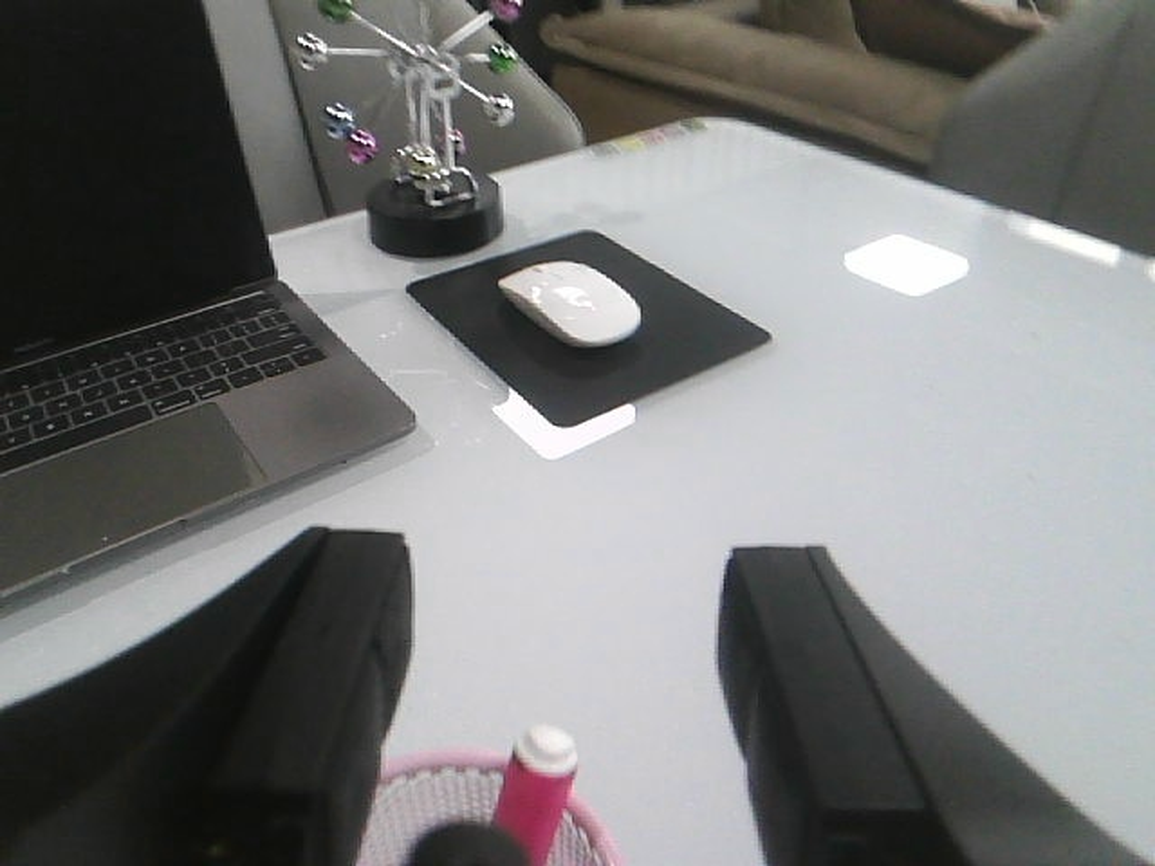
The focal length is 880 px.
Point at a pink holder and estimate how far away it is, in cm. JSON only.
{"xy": [430, 789], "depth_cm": 22.9}
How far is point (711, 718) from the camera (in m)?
0.343
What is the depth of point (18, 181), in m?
0.515
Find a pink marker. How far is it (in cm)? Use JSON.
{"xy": [544, 762], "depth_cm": 20.4}
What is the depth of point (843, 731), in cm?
8.0
